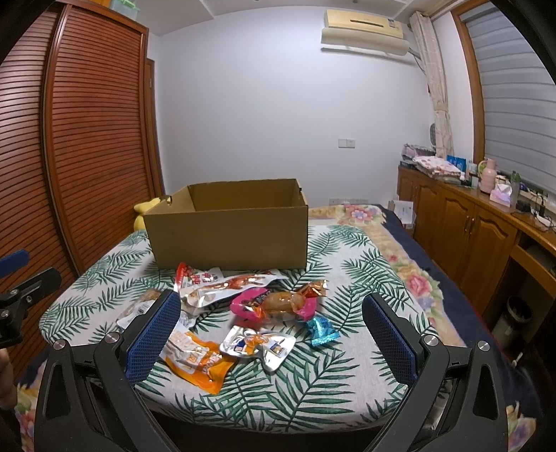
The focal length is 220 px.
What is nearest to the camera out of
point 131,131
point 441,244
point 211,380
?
point 211,380

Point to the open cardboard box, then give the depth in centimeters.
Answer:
[229,238], 37.1 centimeters

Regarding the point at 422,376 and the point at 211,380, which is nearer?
the point at 422,376

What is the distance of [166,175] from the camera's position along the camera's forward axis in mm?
2176

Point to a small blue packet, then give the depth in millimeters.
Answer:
(323,331), 241 millimeters

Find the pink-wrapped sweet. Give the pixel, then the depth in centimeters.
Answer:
(273, 302), 27.9 centimeters

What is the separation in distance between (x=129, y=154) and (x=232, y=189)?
0.86 metres

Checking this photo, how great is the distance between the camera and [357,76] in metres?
1.68

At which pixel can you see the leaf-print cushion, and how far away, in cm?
(348, 277), 36.5 cm

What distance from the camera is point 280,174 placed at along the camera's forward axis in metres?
2.13

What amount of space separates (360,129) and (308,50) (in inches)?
37.33

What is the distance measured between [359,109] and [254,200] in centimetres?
184.7

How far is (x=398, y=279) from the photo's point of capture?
1.130ft

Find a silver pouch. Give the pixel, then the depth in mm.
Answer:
(257, 347), 226 mm

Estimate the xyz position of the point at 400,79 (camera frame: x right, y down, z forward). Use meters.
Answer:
(1.288, -1.519, 1.626)

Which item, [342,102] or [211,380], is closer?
[211,380]

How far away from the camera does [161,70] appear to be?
1679 millimetres

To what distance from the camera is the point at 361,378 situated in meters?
0.19

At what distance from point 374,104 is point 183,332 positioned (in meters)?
2.31

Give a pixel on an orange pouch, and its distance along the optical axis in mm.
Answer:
[195,359], 205 mm

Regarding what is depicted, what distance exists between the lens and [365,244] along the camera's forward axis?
0.47 metres

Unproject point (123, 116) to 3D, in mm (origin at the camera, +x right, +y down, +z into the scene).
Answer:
(-834, -604, 858)

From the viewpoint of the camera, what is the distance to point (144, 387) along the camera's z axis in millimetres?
164
